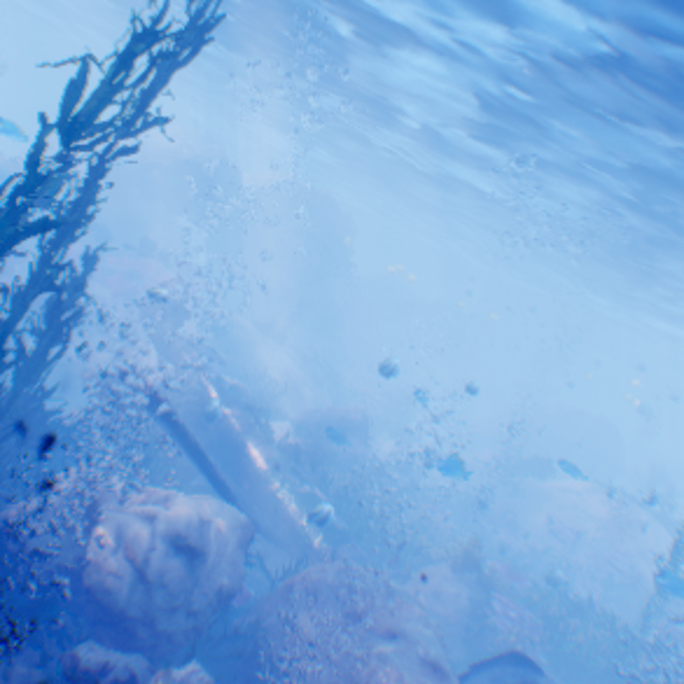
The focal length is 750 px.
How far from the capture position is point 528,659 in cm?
1285

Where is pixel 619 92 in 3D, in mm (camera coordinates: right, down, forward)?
(6509, -5920, 17101)

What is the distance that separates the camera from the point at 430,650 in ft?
38.4

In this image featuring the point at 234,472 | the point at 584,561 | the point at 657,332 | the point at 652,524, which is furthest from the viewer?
the point at 657,332

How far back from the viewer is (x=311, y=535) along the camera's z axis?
1737 centimetres

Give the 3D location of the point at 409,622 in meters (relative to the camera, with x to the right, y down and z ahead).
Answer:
(0.95, 3.97, 12.30)

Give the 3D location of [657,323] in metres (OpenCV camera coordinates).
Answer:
(19.73, -1.67, 49.12)

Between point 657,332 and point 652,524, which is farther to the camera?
point 657,332

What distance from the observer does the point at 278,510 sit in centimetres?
1795

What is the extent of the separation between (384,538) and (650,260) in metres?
19.2

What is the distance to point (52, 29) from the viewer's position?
51.9 m

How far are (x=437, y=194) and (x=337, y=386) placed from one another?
41.2ft

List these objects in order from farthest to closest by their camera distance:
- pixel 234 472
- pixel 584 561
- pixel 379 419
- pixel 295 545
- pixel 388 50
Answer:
1. pixel 379 419
2. pixel 584 561
3. pixel 388 50
4. pixel 234 472
5. pixel 295 545

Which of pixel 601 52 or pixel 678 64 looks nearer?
pixel 678 64

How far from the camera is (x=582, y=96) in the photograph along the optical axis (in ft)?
60.3

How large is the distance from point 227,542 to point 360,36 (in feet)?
51.8

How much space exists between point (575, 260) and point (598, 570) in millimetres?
18307

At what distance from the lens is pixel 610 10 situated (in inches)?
535

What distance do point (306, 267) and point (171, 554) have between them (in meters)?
31.0

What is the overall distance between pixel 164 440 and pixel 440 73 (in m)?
13.0

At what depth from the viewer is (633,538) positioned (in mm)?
30080

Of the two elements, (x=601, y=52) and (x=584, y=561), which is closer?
(x=601, y=52)

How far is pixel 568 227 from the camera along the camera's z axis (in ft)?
112
